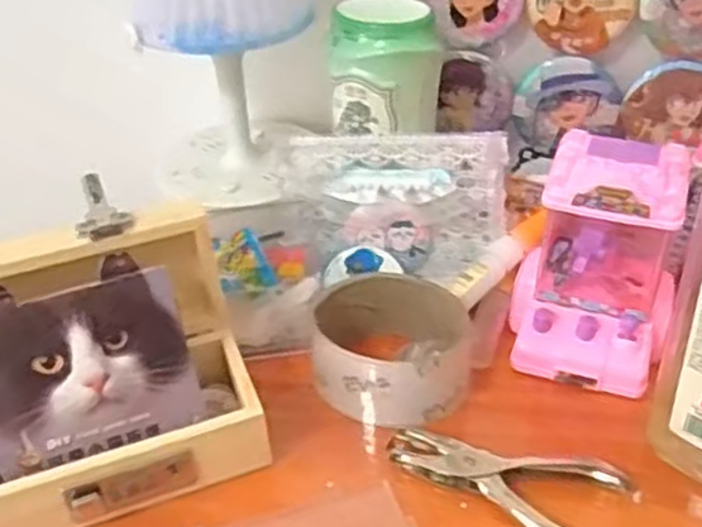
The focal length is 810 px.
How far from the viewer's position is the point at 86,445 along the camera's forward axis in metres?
0.416

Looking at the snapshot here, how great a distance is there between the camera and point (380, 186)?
0.529 metres

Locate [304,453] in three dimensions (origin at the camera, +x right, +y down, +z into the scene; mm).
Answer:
(-26, 105, 450)

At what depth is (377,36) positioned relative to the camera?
50.1cm

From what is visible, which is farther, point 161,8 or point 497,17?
point 497,17

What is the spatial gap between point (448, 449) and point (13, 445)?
22.2cm

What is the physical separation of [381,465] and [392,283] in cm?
11.5

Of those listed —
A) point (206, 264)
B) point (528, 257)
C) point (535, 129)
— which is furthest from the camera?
point (535, 129)

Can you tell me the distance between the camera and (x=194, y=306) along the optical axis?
47.0 centimetres

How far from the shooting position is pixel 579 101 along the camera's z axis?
57.0 centimetres

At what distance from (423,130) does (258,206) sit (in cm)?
11.8

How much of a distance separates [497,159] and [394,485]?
0.217 m

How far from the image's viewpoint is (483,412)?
476 mm

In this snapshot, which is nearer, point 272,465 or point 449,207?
point 272,465

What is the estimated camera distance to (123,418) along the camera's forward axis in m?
0.422

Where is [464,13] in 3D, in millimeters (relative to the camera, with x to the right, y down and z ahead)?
(78, -171, 554)

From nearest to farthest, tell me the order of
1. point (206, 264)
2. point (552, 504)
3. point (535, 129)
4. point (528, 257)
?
point (552, 504) → point (206, 264) → point (528, 257) → point (535, 129)

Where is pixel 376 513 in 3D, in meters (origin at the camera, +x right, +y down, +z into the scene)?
(0.013, 0.129, 0.420)

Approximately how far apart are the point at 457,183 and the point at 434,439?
0.170m

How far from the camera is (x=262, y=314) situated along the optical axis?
0.514 meters

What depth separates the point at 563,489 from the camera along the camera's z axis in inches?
16.76

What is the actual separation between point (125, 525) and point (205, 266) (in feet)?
0.470

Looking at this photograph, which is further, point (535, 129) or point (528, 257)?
point (535, 129)
